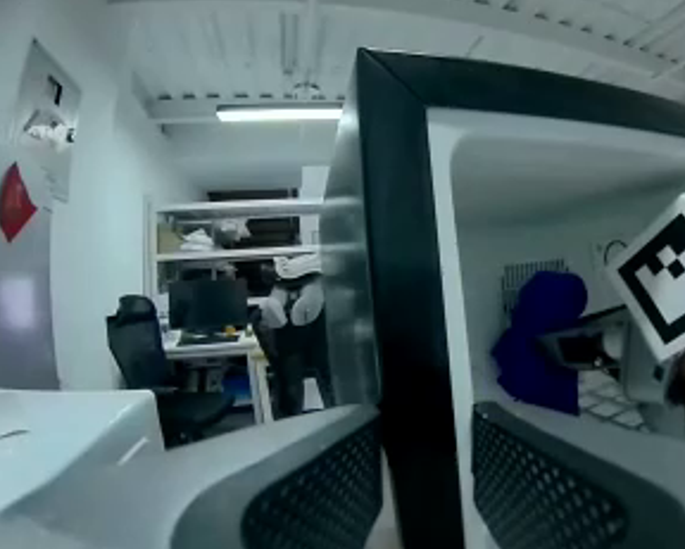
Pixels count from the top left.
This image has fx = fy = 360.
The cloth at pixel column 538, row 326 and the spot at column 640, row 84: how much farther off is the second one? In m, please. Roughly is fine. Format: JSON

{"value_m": 2.2}

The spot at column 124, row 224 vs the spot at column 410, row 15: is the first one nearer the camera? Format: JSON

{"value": false}

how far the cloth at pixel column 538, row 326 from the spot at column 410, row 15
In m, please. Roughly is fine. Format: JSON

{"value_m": 2.3}

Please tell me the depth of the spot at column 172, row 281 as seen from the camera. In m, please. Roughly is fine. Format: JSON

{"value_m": 3.2}

